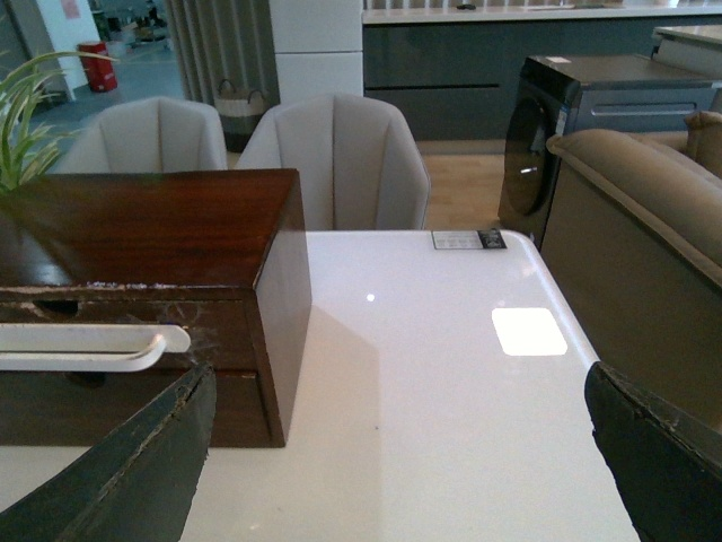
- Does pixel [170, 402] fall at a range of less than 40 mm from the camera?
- no
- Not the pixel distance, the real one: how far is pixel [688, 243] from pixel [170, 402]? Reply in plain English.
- Approximately 1226 mm.
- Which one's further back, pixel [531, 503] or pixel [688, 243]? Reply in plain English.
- Pixel [688, 243] is further.
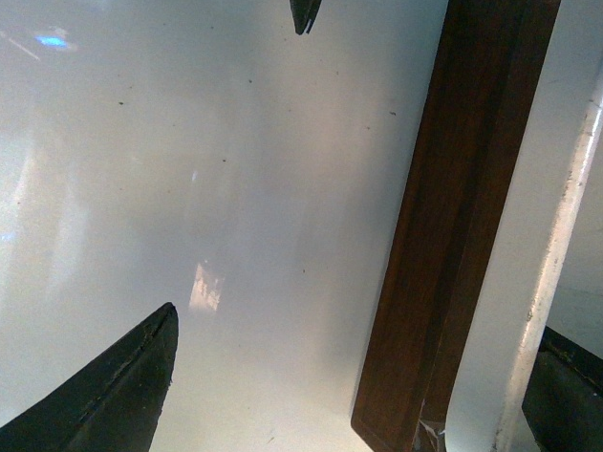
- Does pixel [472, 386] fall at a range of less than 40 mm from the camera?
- no
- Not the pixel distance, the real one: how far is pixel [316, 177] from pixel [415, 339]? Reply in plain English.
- Approximately 125 mm.
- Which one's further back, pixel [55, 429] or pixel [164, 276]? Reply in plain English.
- Pixel [164, 276] is further.
